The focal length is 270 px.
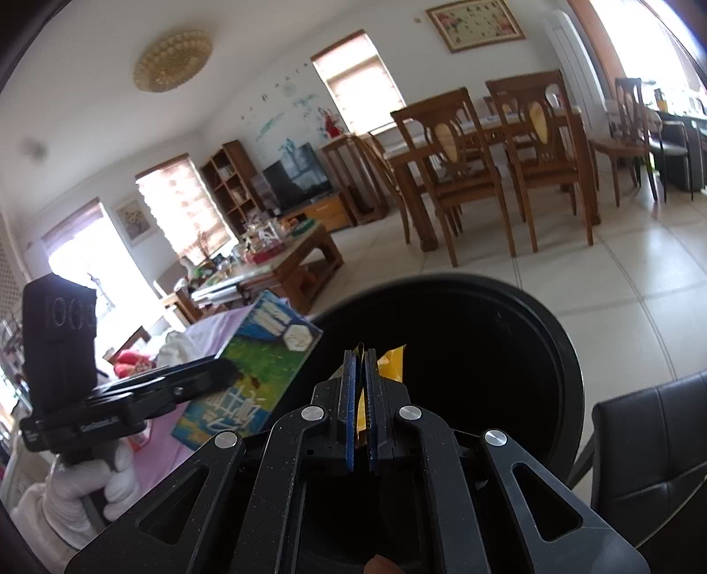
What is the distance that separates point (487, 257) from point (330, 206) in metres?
2.311

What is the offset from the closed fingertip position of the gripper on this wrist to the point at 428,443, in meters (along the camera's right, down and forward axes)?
(0.019, 0.003, -0.066)

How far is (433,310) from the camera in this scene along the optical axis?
274 millimetres

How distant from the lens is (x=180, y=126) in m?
3.222

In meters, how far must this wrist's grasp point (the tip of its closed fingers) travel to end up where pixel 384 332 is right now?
0.177

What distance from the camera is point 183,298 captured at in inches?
111.62

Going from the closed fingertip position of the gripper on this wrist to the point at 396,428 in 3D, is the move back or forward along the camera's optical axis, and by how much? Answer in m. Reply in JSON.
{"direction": "back", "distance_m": 0.053}

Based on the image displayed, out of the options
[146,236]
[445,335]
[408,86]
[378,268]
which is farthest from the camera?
[146,236]

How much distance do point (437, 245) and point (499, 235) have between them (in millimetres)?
502

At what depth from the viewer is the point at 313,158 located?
3.308 m

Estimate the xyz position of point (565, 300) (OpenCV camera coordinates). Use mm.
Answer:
(1028, 19, 1037)

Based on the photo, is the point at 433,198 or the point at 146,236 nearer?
the point at 433,198

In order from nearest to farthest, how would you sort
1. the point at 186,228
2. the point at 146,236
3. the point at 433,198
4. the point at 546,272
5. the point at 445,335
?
the point at 445,335, the point at 546,272, the point at 433,198, the point at 146,236, the point at 186,228

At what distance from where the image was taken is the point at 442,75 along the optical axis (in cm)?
236.0

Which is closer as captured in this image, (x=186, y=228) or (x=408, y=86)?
(x=408, y=86)

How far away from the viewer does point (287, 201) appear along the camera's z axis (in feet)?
12.605

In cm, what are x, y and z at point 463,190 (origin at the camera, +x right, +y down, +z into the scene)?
(65.9, -63.3, 145.7)

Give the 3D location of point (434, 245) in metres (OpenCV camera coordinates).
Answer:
(0.629, -0.397, 2.037)

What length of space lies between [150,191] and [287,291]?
335.4cm

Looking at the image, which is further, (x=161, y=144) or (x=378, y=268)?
(x=161, y=144)

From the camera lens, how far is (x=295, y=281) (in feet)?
6.641

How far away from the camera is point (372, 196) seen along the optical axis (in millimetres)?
3251

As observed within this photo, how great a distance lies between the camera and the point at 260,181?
3.859m

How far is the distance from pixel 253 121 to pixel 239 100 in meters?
0.508

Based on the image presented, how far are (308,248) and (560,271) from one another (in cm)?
182.0

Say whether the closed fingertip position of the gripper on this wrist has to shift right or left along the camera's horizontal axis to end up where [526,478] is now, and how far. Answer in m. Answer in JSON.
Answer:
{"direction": "right", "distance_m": 0.045}

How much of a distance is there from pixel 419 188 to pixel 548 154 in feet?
3.245
